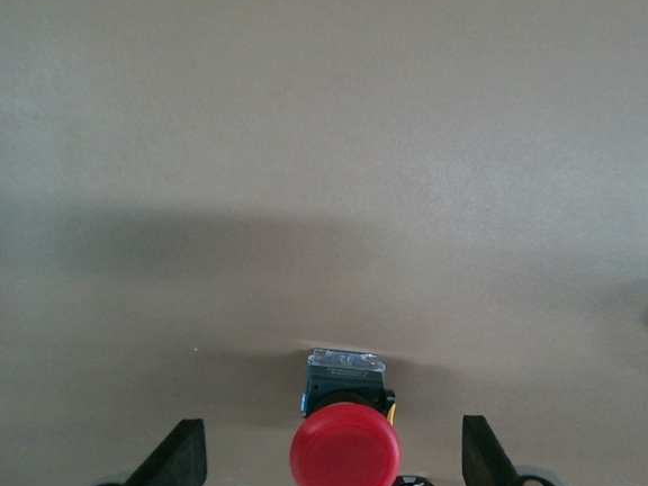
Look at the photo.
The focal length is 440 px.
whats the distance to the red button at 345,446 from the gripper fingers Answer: roughly 1.7 centimetres
